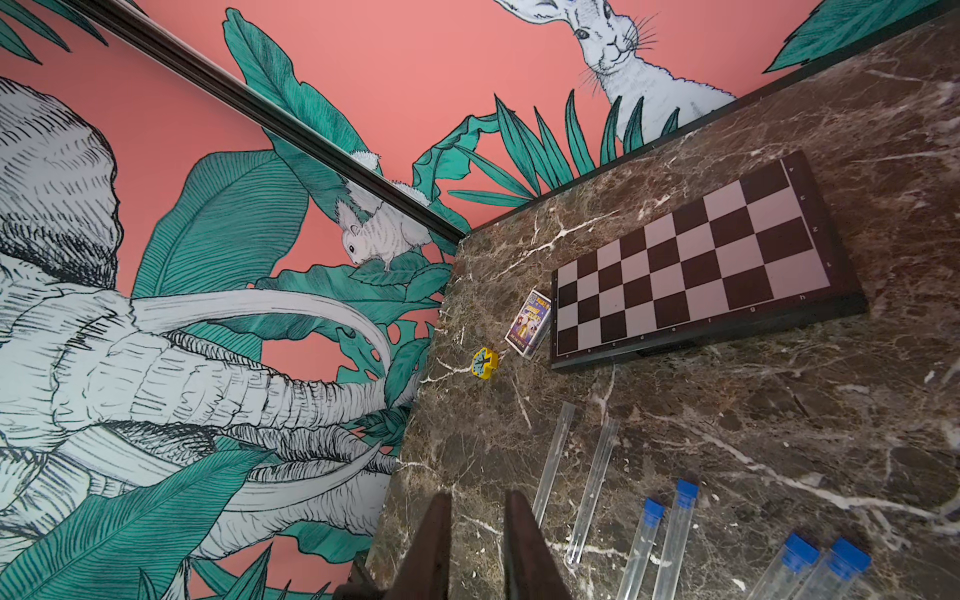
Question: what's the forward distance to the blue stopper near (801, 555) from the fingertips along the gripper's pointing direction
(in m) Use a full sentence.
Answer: The approach depth from the fingertips to the blue stopper near (801, 555) is about 0.074 m.

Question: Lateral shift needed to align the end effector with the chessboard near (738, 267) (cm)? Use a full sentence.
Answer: The TCP must translate sideways to align with the chessboard near (738, 267), by 23.6 cm right.

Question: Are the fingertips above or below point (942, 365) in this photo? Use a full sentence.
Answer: The fingertips appear below point (942, 365) in the photo.

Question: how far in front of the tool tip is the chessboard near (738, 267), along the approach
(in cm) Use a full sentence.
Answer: The approach depth from the fingertips to the chessboard near (738, 267) is about 22.6 cm.

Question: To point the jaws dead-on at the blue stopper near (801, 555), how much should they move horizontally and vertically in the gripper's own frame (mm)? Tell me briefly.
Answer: Move 223 mm right and 155 mm down.

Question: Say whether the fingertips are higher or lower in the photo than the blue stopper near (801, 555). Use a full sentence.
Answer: In the photo, the fingertips appear higher than the blue stopper near (801, 555).

